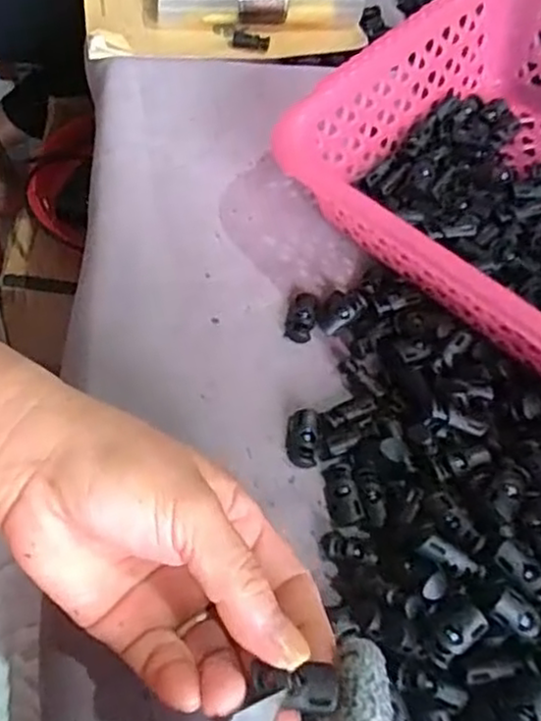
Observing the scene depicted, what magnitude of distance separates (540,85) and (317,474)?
0.960 feet

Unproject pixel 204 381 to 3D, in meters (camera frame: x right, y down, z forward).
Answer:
(-0.037, 0.009, 0.370)

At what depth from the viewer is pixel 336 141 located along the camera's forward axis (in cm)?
40.3

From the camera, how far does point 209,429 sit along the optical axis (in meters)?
0.359

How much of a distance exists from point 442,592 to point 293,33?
0.399 metres

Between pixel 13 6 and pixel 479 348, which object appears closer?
pixel 479 348

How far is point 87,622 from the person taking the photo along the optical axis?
0.262 meters

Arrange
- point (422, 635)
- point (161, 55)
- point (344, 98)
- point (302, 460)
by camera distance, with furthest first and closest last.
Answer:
1. point (161, 55)
2. point (344, 98)
3. point (302, 460)
4. point (422, 635)

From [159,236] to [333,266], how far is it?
4.06 inches

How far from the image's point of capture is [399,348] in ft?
1.259

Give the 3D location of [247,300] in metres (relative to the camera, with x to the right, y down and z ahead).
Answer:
(-0.015, -0.036, 0.395)

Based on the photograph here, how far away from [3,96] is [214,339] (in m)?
0.649

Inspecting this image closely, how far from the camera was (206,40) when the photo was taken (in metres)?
0.499

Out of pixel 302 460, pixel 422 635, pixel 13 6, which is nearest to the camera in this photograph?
pixel 422 635

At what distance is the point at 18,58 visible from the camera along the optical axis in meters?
0.784

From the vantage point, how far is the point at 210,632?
0.274 m

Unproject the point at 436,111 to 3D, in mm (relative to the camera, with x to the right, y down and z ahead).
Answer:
(100, -156, 438)

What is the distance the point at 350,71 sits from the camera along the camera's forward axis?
38.8cm

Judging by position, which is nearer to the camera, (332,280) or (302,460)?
(302,460)

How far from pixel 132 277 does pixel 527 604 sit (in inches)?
9.39

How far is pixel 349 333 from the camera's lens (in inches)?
15.33

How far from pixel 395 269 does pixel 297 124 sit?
3.77 inches
